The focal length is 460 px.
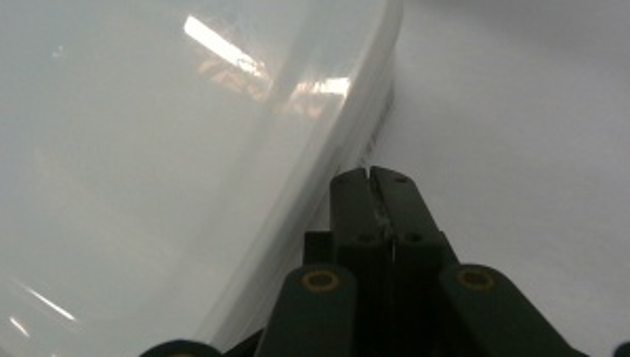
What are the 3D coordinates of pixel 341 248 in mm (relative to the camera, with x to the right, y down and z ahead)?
(5, 12, 79)

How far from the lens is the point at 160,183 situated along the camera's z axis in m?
0.164

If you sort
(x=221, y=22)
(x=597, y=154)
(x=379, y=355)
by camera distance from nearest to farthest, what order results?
(x=379, y=355) < (x=597, y=154) < (x=221, y=22)

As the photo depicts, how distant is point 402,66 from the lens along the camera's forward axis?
0.151m

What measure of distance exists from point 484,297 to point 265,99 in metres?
0.105

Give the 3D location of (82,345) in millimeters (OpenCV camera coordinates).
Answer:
(-78, 57, 156)

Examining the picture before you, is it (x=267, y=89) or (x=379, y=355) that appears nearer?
(x=379, y=355)

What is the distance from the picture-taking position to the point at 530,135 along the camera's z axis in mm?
137

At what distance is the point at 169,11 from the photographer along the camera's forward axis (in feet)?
0.574

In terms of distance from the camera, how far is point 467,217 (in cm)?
13.8

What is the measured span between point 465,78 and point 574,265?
6.5 centimetres

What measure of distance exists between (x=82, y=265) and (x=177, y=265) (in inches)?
1.60

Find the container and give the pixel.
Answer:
(114, 139)

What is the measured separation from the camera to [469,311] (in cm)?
6.4

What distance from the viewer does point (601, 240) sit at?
0.421ft

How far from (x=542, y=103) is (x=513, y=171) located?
0.90 inches

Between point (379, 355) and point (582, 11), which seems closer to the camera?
point (379, 355)

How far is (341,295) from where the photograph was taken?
6.9cm
